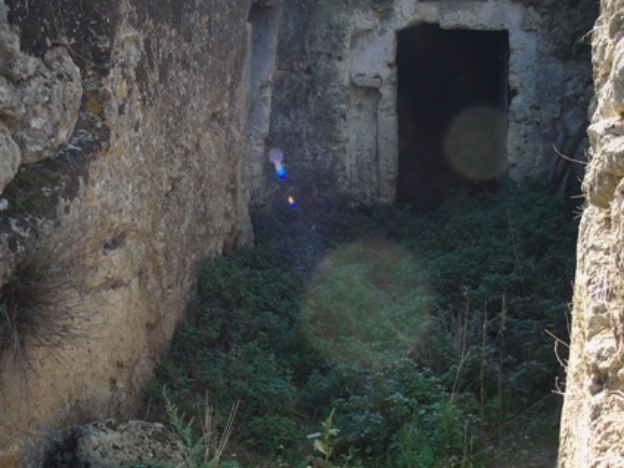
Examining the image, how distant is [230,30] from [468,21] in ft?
8.04

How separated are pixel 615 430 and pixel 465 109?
25.6 feet

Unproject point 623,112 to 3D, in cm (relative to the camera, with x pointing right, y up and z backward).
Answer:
(119, 46, -385)

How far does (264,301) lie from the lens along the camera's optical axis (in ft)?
21.1

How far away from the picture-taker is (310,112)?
27.4 feet

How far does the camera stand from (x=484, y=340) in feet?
19.1

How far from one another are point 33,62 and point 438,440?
8.27 feet

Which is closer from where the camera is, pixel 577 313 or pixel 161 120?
pixel 577 313

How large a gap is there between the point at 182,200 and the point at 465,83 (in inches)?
208

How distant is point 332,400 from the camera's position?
5410mm

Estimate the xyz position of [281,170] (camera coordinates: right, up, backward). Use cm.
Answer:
(-24, 50, -824)

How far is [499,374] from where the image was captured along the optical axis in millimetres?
5402

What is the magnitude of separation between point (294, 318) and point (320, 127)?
8.07 feet

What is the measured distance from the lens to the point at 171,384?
5.35 m

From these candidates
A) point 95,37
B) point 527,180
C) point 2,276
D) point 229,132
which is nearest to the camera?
point 2,276

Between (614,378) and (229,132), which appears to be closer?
(614,378)

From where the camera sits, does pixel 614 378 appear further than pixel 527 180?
No

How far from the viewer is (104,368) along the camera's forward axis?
4.83 metres

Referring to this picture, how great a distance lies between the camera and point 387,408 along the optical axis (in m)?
5.18

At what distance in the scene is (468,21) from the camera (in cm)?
836

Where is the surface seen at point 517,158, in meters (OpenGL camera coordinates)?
(1.68, 0.61, -8.26)

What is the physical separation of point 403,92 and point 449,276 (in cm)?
374

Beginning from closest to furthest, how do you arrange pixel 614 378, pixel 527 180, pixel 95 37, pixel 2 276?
pixel 614 378 < pixel 2 276 < pixel 95 37 < pixel 527 180
